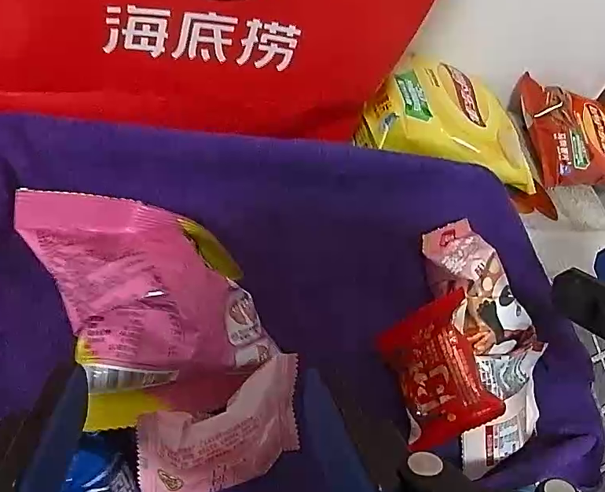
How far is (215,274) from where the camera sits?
171 millimetres

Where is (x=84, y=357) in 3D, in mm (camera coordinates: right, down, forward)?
(-75, 40, 154)

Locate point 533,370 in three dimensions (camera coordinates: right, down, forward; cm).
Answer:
(15.3, 7.7, 28.0)

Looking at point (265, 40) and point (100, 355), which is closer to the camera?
point (100, 355)

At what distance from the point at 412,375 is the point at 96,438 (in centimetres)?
15.1

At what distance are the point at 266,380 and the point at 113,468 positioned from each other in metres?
0.066

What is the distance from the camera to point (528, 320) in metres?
0.255

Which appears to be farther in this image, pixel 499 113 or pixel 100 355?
pixel 499 113

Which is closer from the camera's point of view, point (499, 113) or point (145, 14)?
point (145, 14)

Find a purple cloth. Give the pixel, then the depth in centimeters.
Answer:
(284,205), 27.5 centimeters

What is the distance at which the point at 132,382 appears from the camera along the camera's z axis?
156 mm

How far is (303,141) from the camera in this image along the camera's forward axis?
273 mm

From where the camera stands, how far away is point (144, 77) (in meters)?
0.221

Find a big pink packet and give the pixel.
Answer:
[142, 284]

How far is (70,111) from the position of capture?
22.0 cm

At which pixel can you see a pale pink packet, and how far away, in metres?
(221,441), 0.159 metres

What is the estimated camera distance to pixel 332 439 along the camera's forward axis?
0.092 meters

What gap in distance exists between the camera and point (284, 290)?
0.820 ft

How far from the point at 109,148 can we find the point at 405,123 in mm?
199

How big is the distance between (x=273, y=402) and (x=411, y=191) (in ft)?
0.594
